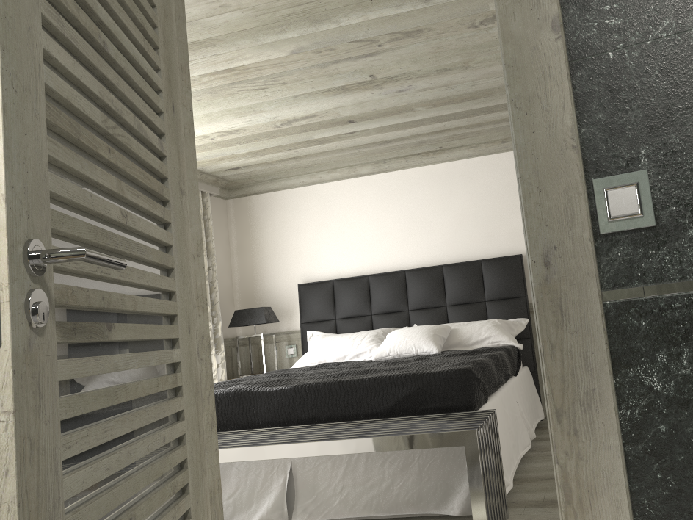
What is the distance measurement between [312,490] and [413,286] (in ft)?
10.1

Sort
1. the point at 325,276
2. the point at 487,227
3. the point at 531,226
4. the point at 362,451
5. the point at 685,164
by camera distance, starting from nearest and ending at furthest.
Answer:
the point at 685,164, the point at 531,226, the point at 362,451, the point at 487,227, the point at 325,276

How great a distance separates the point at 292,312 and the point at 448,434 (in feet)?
14.4

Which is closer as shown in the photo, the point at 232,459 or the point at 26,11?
the point at 26,11

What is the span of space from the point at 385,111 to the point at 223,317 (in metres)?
3.13

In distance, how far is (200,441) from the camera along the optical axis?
2.00m

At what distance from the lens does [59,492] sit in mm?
1133

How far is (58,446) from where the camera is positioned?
114 cm

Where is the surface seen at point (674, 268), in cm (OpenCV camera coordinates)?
(72, 2, 133)

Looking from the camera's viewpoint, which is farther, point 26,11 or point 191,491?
point 191,491

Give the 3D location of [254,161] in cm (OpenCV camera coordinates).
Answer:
(-87, -95, 637)

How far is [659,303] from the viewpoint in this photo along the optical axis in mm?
1338

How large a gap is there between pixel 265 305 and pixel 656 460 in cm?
611

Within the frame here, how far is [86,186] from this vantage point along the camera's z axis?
1.42 meters

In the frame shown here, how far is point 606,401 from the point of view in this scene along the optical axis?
4.51ft

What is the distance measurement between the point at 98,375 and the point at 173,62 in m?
1.14

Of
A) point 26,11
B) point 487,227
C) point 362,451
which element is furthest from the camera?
point 487,227

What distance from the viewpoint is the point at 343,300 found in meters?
6.75

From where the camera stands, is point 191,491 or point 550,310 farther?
point 191,491

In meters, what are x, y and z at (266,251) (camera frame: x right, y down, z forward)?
(-0.87, -0.09, 7.28)

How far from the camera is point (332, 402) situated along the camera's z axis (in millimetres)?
3759

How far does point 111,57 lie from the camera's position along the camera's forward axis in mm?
1587

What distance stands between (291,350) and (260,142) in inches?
93.1
